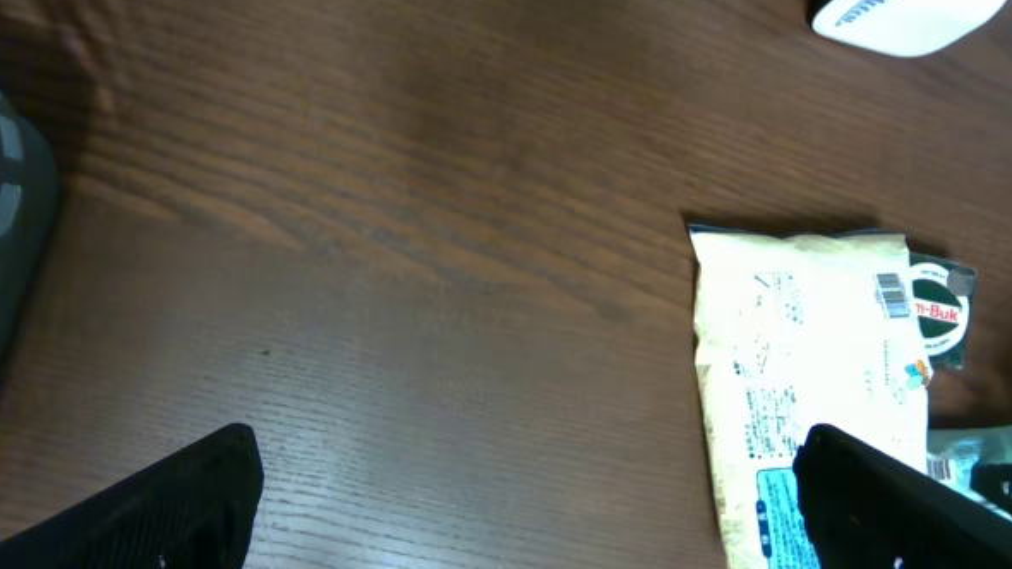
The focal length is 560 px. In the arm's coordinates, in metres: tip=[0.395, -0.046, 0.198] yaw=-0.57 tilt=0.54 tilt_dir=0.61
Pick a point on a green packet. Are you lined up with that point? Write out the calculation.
Green packet: pixel (944, 280)
Spot straight below the gripper: (435, 338)
Offset right in the picture ~ 0.301 m
Offset up in the picture ~ 0.034 m
Picture right, in the arm's axes = (cos(yaw), sin(yaw)) = (cos(-0.57), sin(-0.57)) = (0.842, -0.540)
Picture up, in the arm's axes = (-sin(yaw), cos(yaw)) = (0.540, 0.842)
Move = offset right * picture right + offset up * picture up = 0.301 * (0.842, -0.540) + 0.034 * (0.540, 0.842) = (0.272, -0.134) m
Target = tip + move = (0.395, -0.046) + (0.272, -0.134) = (0.667, -0.180) m
Distance to move = sqrt(0.272**2 + (-0.134)**2) = 0.303 m
Lined up (within 0.02 m)? 0.303 >= 0.02, so no
